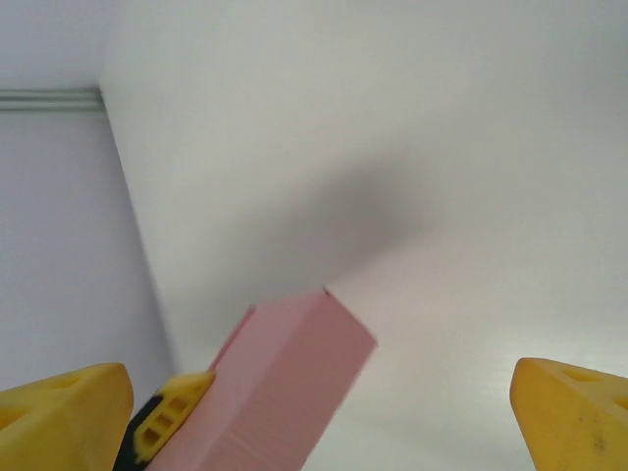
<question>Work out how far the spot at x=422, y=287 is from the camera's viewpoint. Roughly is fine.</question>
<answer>about 244 millimetres</answer>
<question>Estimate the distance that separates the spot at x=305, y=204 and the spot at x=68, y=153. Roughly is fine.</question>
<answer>about 623 millimetres</answer>
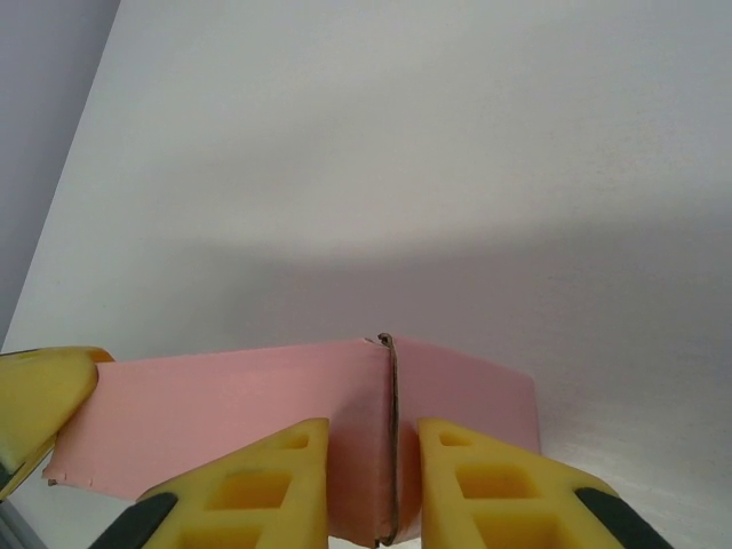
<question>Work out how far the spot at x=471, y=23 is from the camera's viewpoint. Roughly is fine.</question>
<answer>about 229 millimetres</answer>
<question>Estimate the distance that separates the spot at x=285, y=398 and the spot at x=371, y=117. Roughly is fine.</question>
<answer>about 191 millimetres</answer>
